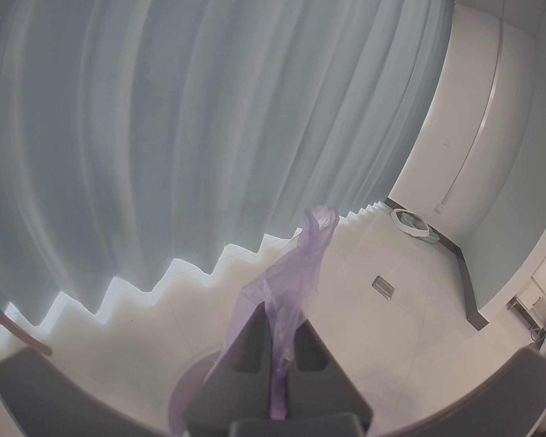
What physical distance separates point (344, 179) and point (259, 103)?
615mm

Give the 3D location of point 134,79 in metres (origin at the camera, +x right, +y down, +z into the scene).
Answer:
(-0.210, -0.206, 0.184)

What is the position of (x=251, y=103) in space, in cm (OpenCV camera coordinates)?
(-4.7, -25.1, 35.1)

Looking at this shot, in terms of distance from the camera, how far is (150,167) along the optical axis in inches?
12.03

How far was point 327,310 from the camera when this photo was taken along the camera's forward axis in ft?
2.126

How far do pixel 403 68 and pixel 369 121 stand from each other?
0.367 m

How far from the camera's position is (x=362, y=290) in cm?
76.8

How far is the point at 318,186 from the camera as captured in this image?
2.476 ft

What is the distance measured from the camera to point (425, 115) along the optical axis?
1.166 m

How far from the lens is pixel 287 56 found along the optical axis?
0.348 m

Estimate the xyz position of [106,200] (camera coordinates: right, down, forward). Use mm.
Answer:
(-285, -27, 239)

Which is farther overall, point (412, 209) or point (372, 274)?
point (412, 209)

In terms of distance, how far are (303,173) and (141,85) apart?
21.14 inches

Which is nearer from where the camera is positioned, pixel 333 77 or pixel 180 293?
pixel 333 77

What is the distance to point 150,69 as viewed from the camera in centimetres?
19.5

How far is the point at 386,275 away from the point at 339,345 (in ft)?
1.789

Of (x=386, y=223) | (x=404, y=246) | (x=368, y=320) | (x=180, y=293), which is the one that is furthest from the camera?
(x=386, y=223)

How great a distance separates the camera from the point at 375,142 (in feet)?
2.737

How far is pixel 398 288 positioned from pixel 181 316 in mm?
1000

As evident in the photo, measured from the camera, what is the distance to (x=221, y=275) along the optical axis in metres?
0.634

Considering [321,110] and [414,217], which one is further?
[414,217]

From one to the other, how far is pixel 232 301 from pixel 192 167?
449mm

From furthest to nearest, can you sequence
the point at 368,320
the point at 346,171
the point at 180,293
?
the point at 346,171, the point at 368,320, the point at 180,293
